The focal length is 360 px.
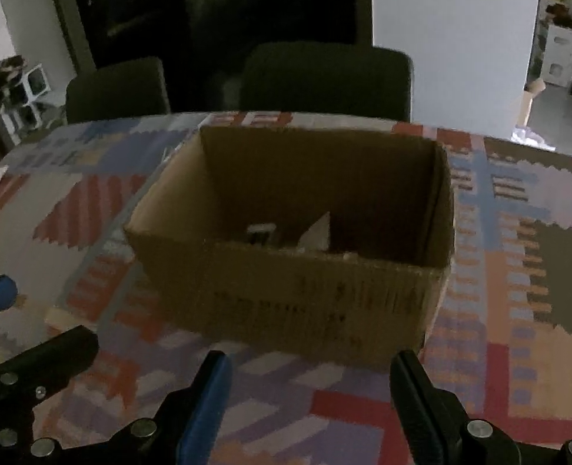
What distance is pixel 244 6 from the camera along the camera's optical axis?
1.331 metres

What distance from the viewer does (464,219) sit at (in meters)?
0.426

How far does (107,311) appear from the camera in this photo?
0.393 m

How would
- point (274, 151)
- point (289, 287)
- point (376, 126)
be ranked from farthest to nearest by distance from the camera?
point (376, 126) > point (274, 151) > point (289, 287)

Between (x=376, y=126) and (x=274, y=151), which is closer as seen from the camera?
(x=274, y=151)

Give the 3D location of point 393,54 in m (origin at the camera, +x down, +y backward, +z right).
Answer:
(-0.347, -0.618, 0.199)

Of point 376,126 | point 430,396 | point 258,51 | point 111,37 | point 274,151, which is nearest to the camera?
point 430,396

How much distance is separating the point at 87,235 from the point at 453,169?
56.9cm

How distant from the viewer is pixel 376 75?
0.642 m

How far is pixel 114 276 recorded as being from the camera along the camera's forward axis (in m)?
0.433

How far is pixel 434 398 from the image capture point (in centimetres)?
8.5

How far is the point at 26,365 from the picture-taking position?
0.321ft

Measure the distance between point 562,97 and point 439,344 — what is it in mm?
3376

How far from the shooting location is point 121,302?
0.400 m

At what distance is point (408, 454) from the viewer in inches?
9.62

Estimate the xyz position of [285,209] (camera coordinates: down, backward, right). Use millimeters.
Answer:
(-25, -391, -1)

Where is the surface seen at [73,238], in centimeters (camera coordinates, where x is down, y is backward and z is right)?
(0.4, -50.3, -33.5)

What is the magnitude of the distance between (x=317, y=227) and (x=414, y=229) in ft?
0.329

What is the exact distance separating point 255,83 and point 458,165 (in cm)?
46.9

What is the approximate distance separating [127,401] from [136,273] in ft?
0.557

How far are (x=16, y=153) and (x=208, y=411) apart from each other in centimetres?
114.7

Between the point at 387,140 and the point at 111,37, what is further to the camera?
the point at 111,37
